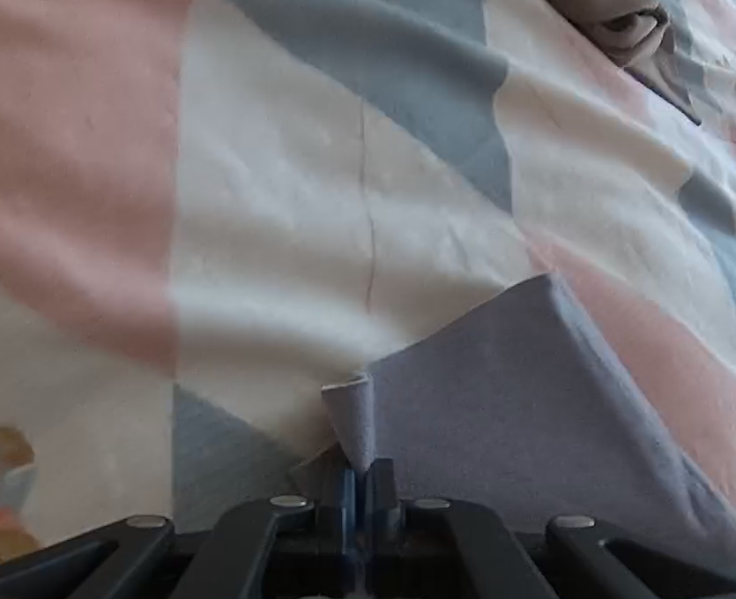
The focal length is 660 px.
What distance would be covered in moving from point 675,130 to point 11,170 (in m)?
0.312

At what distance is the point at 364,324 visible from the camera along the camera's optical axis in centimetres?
18.9

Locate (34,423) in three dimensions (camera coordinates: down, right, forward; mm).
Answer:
(31, -85, 151)

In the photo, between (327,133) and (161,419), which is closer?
(161,419)

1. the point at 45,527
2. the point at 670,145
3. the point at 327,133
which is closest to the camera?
the point at 45,527

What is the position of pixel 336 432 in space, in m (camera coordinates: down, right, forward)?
(0.035, -0.008, 0.169)

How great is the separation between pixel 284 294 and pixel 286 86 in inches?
2.75

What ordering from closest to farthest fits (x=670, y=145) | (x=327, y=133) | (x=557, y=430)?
(x=557, y=430), (x=327, y=133), (x=670, y=145)

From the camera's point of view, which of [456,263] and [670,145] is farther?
[670,145]

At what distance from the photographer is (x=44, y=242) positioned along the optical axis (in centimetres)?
15.5

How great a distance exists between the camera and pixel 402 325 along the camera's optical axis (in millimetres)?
195

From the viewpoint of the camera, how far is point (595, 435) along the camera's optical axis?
17.7 centimetres

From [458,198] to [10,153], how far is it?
0.143 metres

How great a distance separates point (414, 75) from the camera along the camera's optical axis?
0.742ft

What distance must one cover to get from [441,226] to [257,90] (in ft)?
0.241

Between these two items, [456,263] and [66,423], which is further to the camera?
[456,263]

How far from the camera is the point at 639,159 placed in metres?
0.279

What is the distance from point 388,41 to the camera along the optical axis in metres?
0.223

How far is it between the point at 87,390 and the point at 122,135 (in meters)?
0.070

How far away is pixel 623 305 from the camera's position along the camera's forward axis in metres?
0.233

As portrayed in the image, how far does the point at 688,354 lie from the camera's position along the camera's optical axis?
23.7 cm

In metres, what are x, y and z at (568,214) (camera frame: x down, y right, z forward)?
(-0.033, 0.077, 0.244)

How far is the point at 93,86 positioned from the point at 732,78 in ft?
1.454
